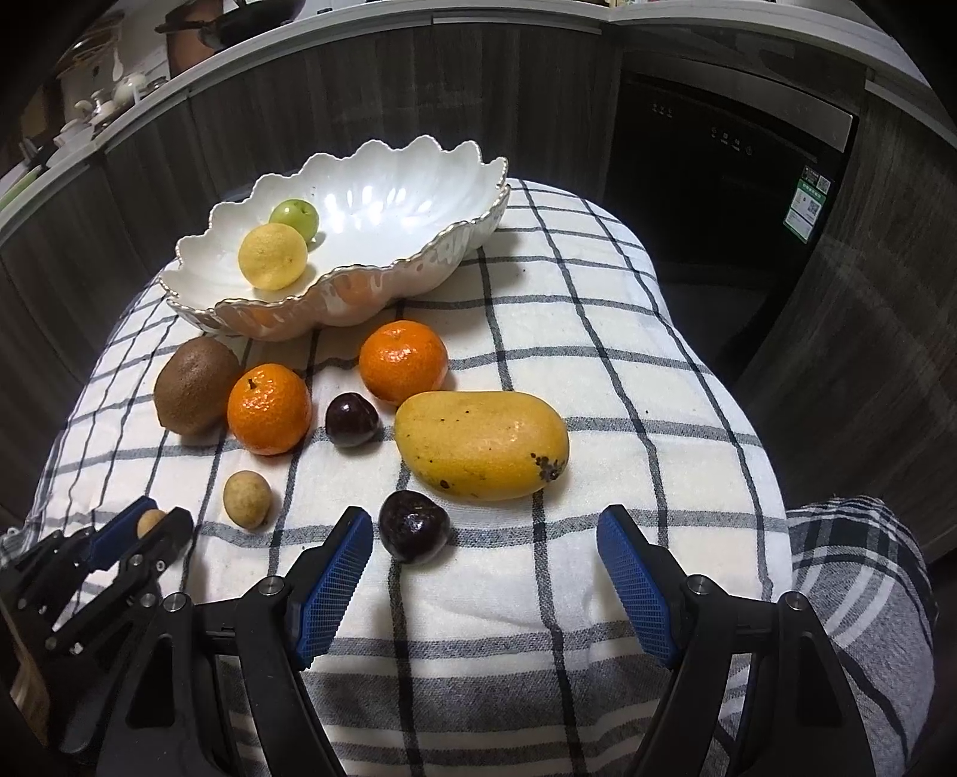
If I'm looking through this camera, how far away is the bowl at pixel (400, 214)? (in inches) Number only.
12.4

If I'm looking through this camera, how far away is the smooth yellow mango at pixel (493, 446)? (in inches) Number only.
5.5

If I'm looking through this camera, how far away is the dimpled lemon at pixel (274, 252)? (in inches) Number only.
8.5

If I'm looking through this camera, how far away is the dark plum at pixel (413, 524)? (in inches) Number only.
5.2

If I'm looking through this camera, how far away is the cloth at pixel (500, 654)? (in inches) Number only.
4.8

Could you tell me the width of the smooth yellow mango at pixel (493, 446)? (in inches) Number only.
1.7

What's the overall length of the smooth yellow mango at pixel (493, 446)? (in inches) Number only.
2.8

